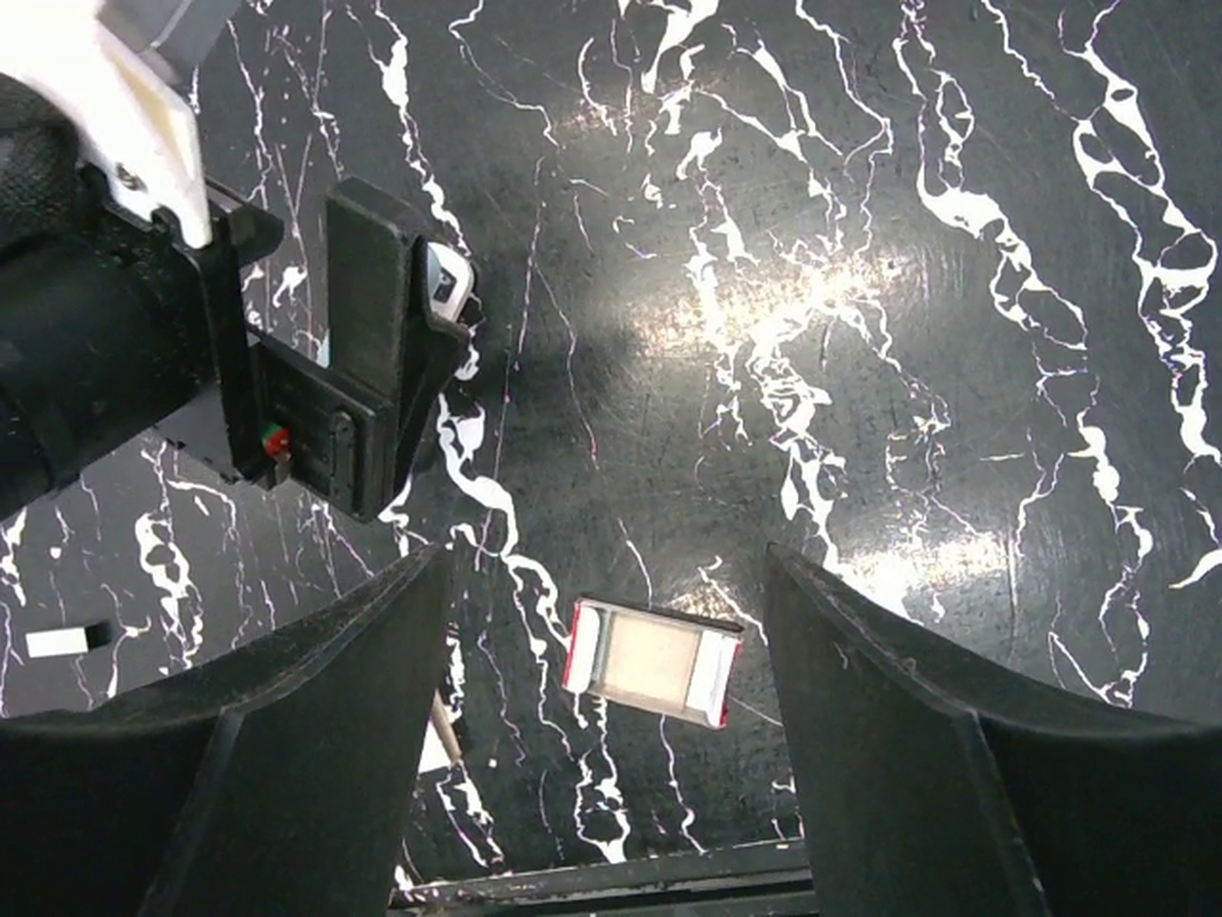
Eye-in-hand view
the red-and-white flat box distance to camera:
315 millimeters
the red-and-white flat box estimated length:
67 millimeters
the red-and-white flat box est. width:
44 millimeters
